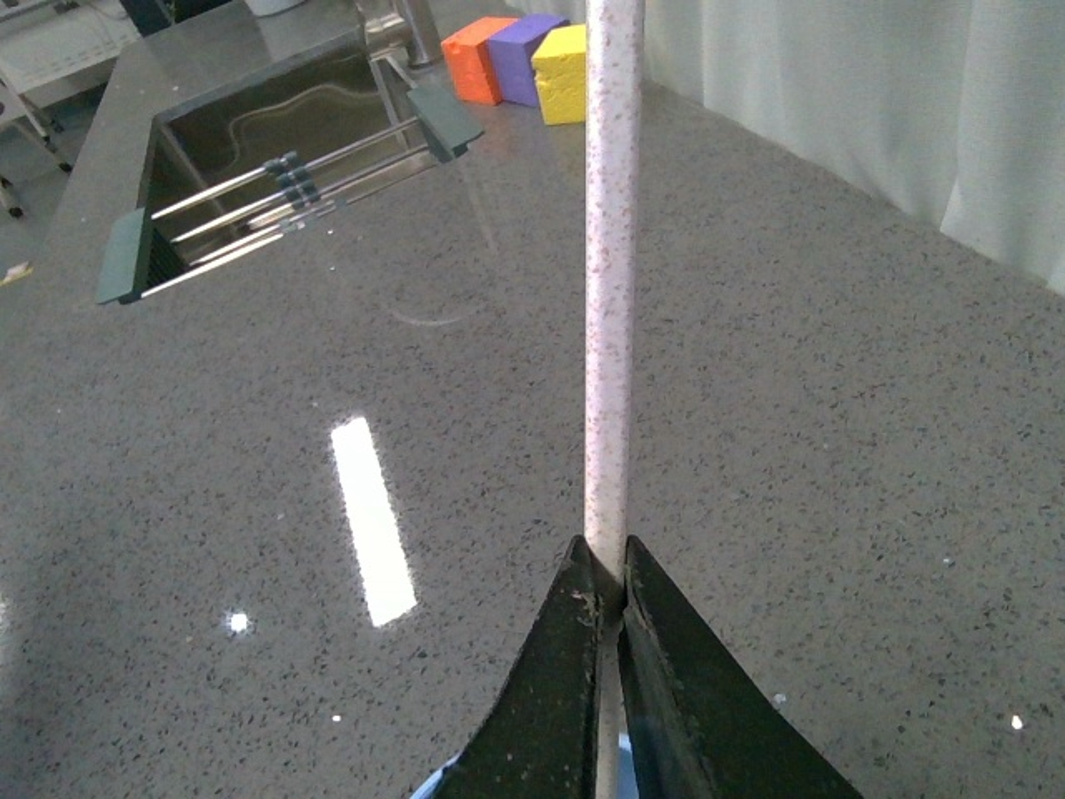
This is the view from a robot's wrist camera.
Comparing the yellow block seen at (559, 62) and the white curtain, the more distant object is the yellow block.
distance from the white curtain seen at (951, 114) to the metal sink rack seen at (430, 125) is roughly 0.489m
